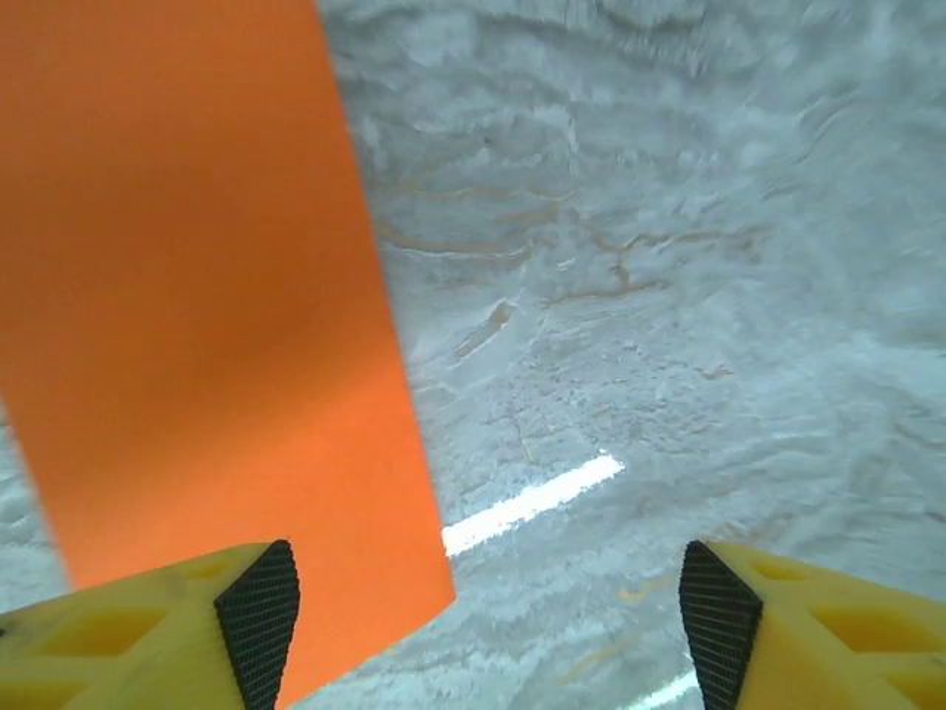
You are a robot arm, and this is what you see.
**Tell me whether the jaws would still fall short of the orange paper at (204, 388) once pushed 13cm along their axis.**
Nope

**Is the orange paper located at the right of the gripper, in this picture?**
Nope

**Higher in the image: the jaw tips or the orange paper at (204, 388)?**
The orange paper at (204, 388)

